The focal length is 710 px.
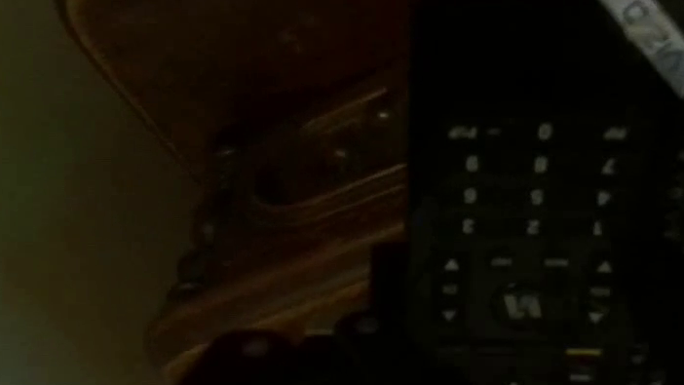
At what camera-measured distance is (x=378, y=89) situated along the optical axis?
9.92 inches

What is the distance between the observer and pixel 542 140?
0.138 meters

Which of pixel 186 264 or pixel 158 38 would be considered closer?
pixel 186 264

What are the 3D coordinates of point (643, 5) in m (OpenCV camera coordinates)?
(0.053, -0.033, 0.123)

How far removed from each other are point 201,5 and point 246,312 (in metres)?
0.128

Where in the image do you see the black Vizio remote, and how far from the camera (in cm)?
(518, 187), 14.4 cm

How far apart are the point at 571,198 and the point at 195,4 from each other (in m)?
0.185

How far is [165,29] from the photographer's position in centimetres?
28.8

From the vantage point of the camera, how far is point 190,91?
1.007ft

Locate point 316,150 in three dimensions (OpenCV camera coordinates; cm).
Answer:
(-0.9, -1.5, 25.6)

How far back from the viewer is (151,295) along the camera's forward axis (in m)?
0.423

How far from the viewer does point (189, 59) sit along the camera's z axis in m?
0.297

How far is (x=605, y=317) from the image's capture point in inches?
6.33

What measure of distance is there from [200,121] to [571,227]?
0.669ft

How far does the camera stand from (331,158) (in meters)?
0.246

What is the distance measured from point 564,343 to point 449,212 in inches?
1.85

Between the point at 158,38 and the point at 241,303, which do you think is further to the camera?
the point at 158,38

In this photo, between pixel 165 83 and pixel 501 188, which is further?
pixel 165 83
